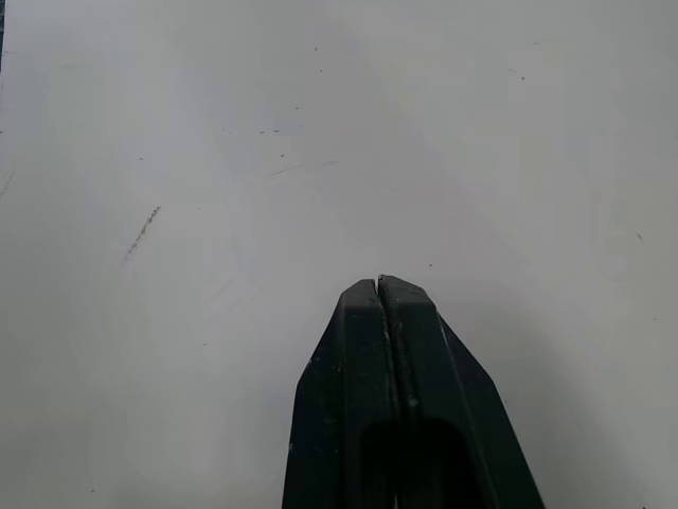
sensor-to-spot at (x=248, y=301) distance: 0.108 metres
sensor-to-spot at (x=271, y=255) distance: 0.115 metres
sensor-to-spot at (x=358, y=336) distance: 0.069 metres
